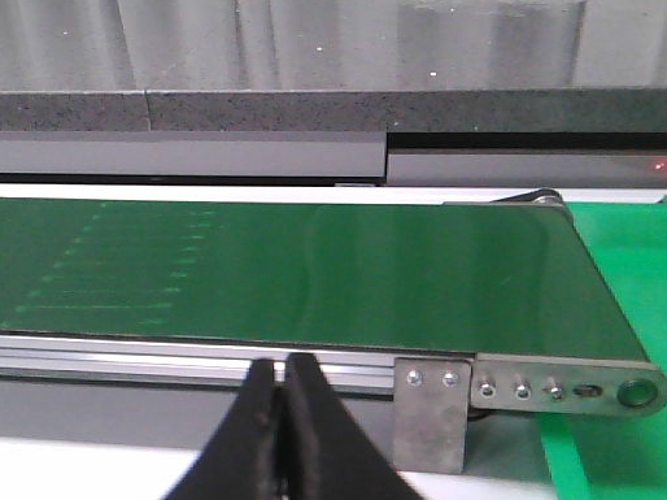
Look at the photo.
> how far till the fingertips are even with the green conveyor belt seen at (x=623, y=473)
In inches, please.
6.0in
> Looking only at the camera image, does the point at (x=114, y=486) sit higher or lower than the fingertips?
lower
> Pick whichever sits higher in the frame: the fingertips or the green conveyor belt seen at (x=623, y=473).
the fingertips
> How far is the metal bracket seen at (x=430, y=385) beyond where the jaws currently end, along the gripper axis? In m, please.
0.153m
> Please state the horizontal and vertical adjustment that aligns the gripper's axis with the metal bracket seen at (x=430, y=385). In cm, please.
right by 6.6cm; down by 9.9cm
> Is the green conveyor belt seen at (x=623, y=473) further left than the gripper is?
no
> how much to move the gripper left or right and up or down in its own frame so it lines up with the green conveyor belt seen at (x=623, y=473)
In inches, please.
right by 6.4in; down by 5.8in
